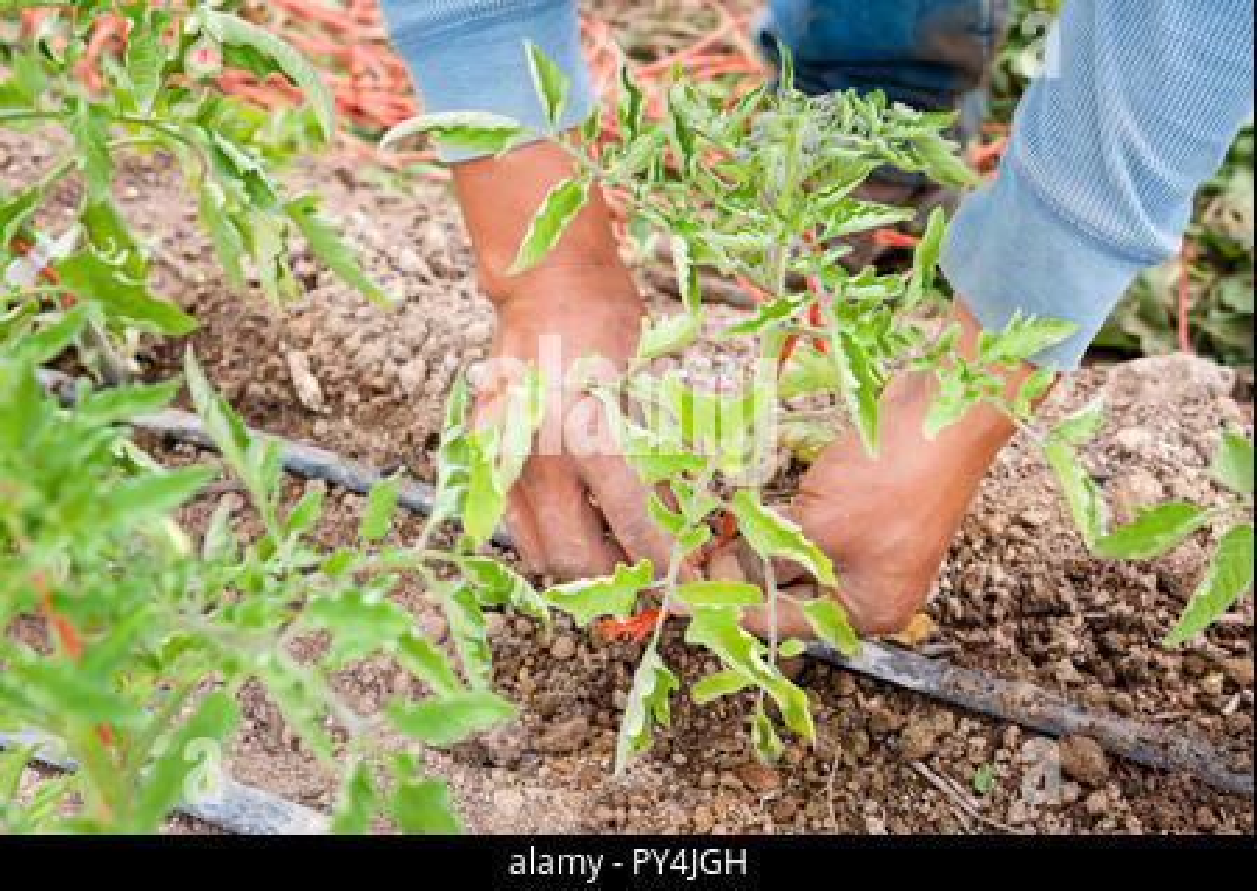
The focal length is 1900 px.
Need the serrated leaf at (462,132)'s length. -> 6 cm.
Compute the real length of the green leaf at (453,456). -> 6 cm.
The black irrigation hose at (872,657) or the serrated leaf at (462,132), farther from camera? -> The black irrigation hose.
distance camera the green leaf at (453,456) -> 83 cm.
